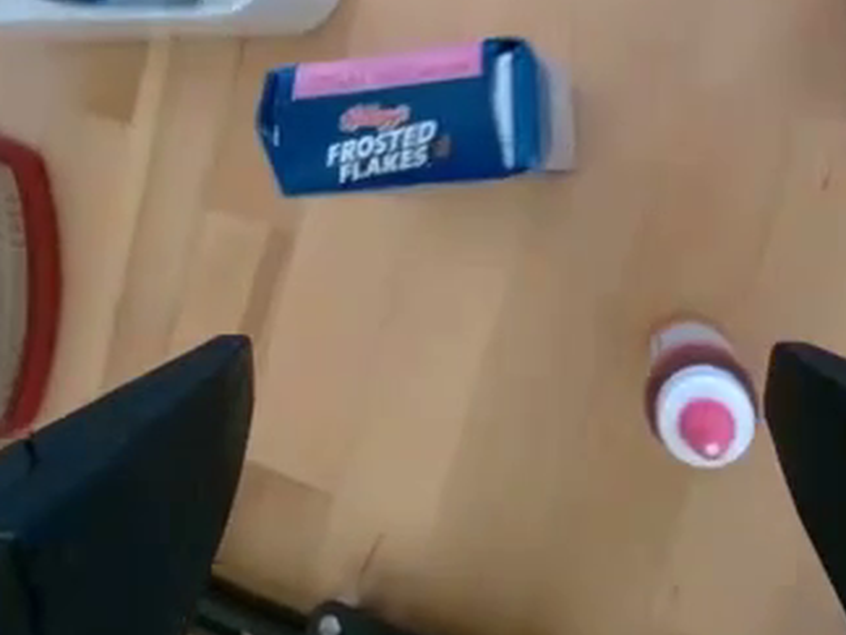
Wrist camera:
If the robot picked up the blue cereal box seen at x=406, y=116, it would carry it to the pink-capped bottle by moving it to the right in the frame.
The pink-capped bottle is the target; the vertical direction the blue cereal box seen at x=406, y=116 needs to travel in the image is down.
